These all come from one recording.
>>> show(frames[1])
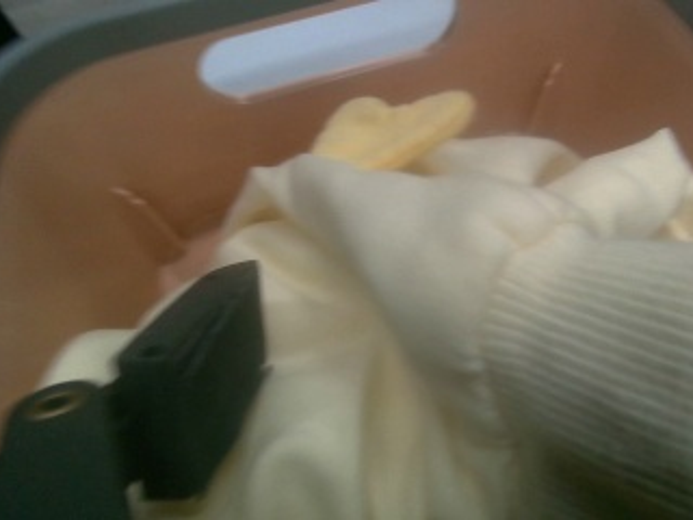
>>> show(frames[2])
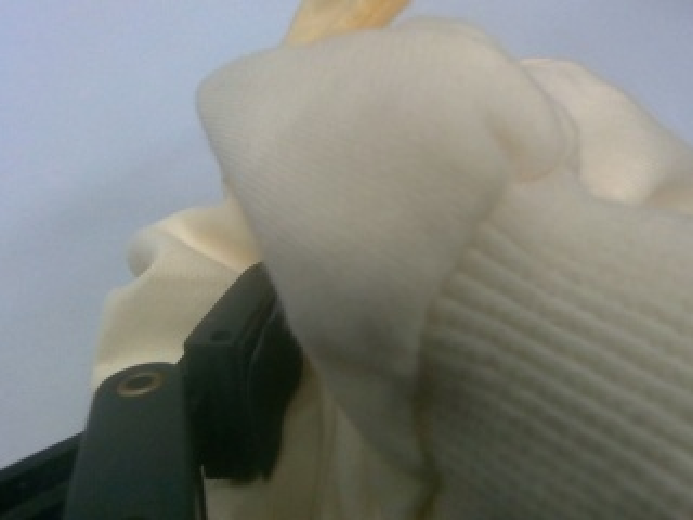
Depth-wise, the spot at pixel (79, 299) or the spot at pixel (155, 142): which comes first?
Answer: spot at pixel (79, 299)
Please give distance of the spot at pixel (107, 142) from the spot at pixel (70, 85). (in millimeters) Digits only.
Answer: 37
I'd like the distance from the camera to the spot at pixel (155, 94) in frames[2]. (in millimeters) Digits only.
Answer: 219
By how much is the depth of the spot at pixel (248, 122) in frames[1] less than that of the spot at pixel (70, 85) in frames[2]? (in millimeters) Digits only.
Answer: 46
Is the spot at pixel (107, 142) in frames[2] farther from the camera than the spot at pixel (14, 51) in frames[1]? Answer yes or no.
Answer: yes
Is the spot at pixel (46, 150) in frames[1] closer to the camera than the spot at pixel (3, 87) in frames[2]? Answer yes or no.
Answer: yes
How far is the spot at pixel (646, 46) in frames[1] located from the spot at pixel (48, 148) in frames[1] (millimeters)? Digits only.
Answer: 176
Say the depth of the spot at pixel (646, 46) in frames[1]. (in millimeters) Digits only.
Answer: 137
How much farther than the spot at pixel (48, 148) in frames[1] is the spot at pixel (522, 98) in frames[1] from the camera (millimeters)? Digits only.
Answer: 51
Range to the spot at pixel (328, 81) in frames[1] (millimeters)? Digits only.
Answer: 165
